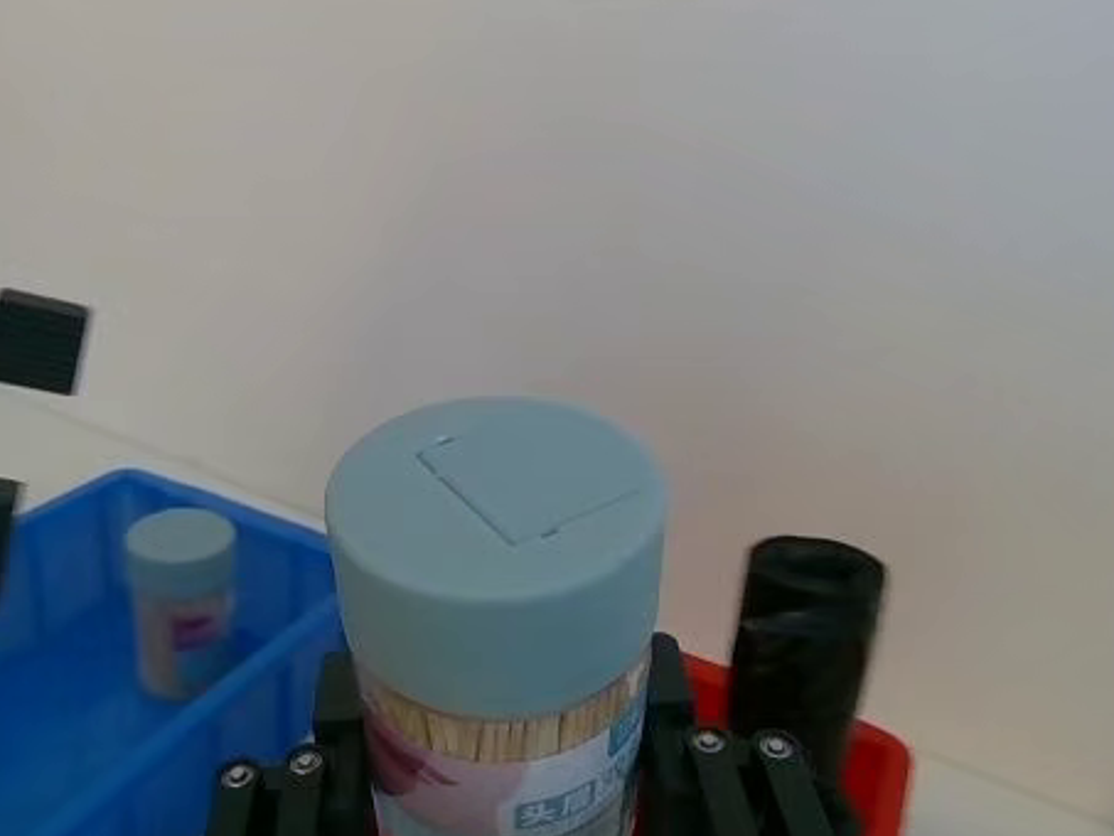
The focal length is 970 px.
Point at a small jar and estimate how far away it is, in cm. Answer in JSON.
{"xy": [180, 598], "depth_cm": 44.2}
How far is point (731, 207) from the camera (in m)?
0.454
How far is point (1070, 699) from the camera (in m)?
0.441
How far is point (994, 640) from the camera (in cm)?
45.1
